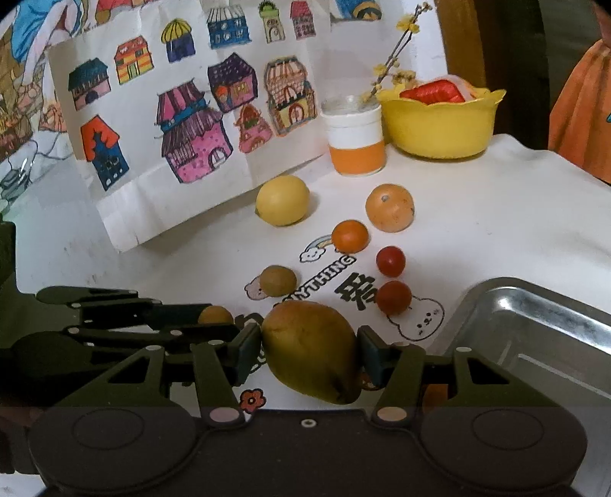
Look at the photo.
### The yellow-green pear near [311, 350] is how far from the camera?
roughly 121 millimeters

### Give me the depth of the spot at [117, 205].
roughly 260 millimeters

### From where this photo was taken, how far away is the spot at [476, 260]?
roughly 215 millimeters

### The spot at [162, 310] — depth?
roughly 182 millimeters

### Say whether the spot at [443, 185] sits closer to the lens than the spot at [352, 182] does.
yes

